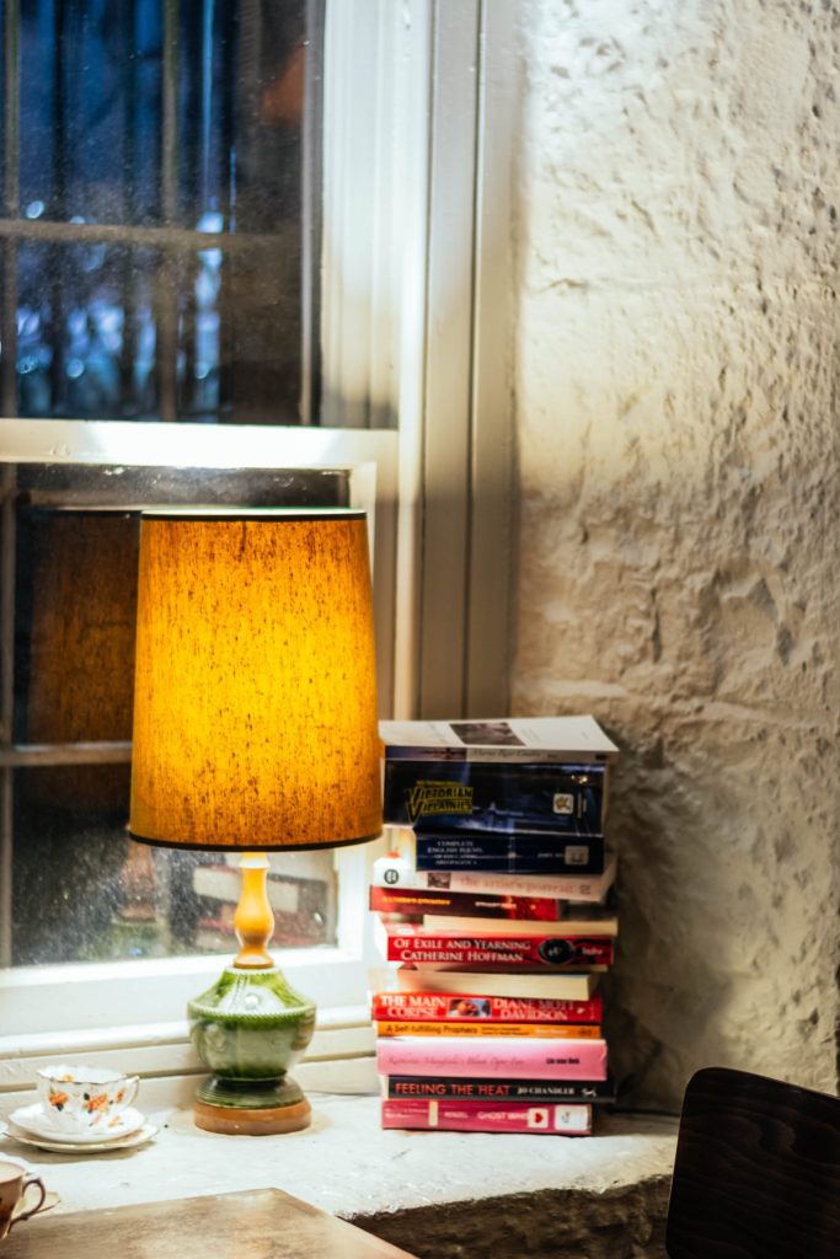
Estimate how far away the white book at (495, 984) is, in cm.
351.6
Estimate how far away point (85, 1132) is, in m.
3.289
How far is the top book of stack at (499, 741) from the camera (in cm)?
351.9
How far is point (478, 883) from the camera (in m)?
3.494
